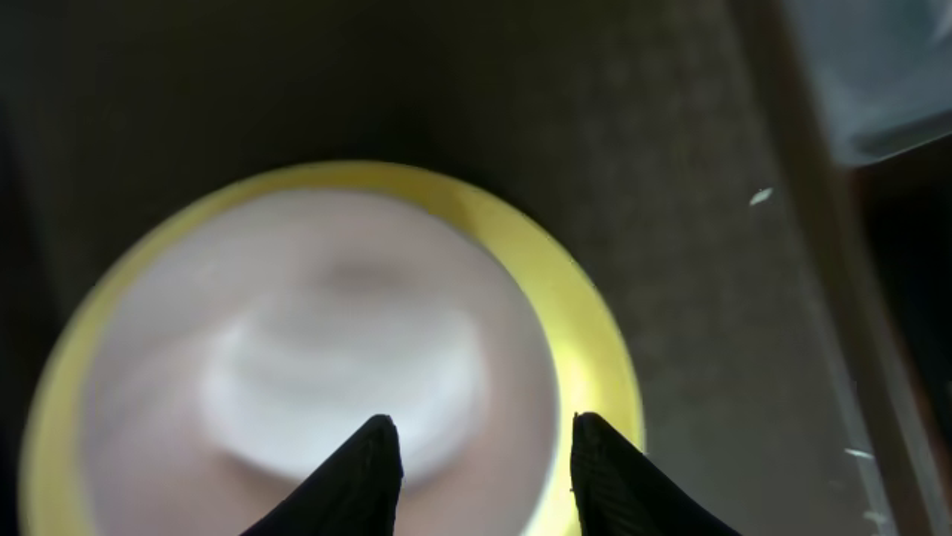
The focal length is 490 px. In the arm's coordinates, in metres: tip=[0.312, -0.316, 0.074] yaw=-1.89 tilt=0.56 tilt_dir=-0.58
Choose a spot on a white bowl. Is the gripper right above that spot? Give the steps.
White bowl: at (327, 374)
Going straight down, the gripper lands at: (438, 381)
Gap right in the picture ≈ -0.039 m
Gap up in the picture ≈ 0.003 m
Picture right, in the arm's axes = (cos(yaw), sin(yaw)) = (cos(-1.89), sin(-1.89)) = (-0.314, -0.949)
Picture up, in the arm's axes = (-sin(yaw), cos(yaw)) = (0.949, -0.314)
Move = gap right × picture right + gap up × picture up = -0.039 × (-0.314, -0.949) + 0.003 × (0.949, -0.314) = (0.015, 0.036) m
Target = tip + move = (0.312, -0.316) + (0.015, 0.036) = (0.327, -0.280) m
Distance to move = √(0.015² + 0.036²) = 0.039 m
Lined up (within 0.02 m)? 0.039 ≥ 0.02, so no
